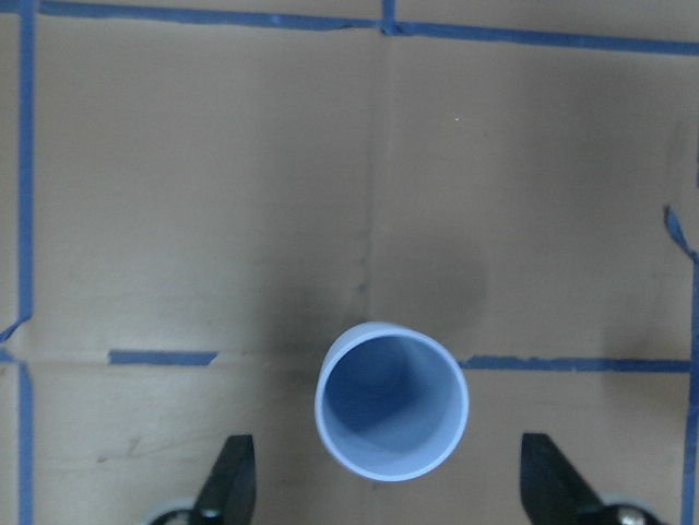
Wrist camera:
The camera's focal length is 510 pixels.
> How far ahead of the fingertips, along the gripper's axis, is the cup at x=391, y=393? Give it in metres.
The axial distance from the jaws to the cup at x=391, y=393 is 0.197 metres.
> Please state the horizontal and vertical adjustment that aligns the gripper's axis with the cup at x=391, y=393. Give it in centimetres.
Aligning the claw with the cup at x=391, y=393 in the tool frame takes 1.6 centimetres right and 5.6 centimetres down.
